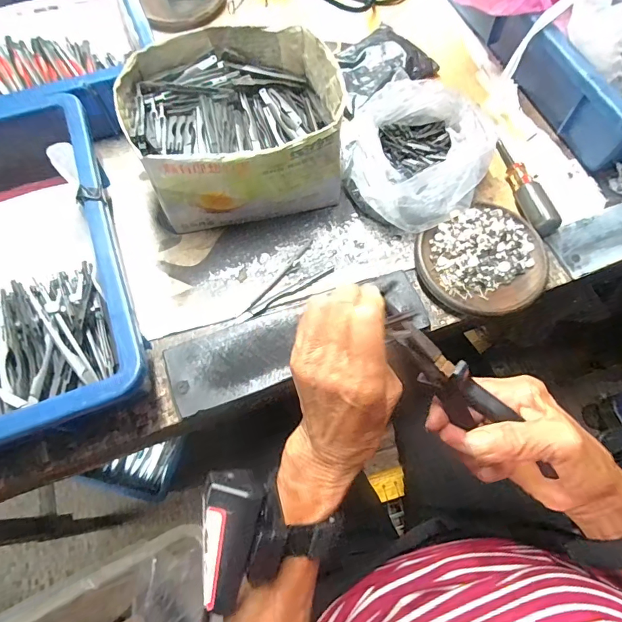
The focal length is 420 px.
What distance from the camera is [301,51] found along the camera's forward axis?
15.31 inches

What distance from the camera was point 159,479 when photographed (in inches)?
33.66

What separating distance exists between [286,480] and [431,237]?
0.243 meters

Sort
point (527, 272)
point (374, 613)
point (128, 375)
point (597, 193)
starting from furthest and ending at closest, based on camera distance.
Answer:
point (597, 193) → point (527, 272) → point (374, 613) → point (128, 375)

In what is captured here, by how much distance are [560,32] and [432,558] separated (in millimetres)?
480

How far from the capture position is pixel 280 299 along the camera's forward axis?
1.218ft

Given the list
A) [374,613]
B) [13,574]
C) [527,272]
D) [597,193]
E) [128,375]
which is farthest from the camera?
[13,574]

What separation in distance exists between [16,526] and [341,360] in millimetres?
656

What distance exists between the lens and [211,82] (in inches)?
15.00

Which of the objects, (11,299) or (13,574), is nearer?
(11,299)

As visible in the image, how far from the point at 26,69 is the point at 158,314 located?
291 millimetres

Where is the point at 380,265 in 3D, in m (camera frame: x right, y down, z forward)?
(0.064, -0.041, 0.384)

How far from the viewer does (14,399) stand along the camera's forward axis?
0.990 ft

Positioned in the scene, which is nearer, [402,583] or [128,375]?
[128,375]

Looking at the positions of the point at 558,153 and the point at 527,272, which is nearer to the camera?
the point at 527,272

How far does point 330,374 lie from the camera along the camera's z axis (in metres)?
0.234

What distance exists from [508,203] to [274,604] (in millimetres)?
384

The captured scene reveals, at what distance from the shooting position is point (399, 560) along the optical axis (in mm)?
341

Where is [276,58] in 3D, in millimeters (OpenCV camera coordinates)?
(-33, -240, 401)

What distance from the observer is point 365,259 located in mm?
386

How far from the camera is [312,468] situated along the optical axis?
26.7cm

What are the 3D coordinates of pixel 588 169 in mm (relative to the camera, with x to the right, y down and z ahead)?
(279, -143, 425)

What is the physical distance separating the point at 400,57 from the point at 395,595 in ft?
1.675
